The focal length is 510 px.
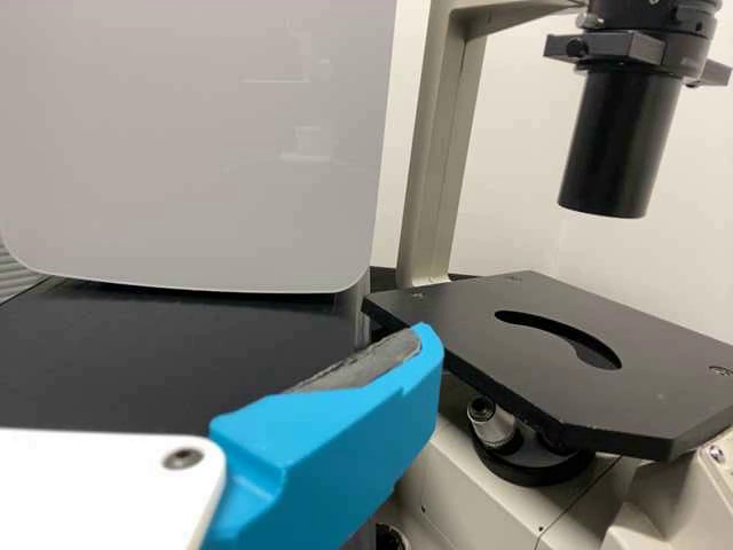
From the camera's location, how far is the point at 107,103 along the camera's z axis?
0.373 metres

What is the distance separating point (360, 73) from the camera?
363 mm

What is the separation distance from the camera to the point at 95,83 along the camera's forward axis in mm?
368

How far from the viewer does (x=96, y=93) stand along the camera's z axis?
0.371 m

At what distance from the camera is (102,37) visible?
0.357m

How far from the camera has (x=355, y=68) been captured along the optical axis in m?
0.362

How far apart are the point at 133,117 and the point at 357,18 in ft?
0.575

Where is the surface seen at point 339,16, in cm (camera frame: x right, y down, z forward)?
(-1.8, -17.4, 35.0)

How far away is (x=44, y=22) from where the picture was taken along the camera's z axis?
353 millimetres

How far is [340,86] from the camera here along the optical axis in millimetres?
366

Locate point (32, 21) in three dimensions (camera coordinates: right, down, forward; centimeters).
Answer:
(-22.9, -17.4, 35.3)

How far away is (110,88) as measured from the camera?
1.212 ft

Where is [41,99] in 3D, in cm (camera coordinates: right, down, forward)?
(-23.2, -12.6, 37.1)
